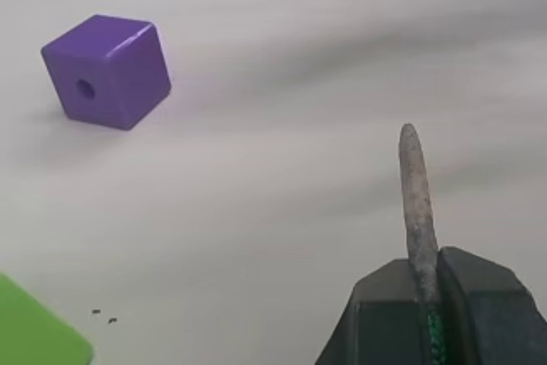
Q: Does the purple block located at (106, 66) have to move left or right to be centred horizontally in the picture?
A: right
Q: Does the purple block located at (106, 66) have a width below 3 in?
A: yes
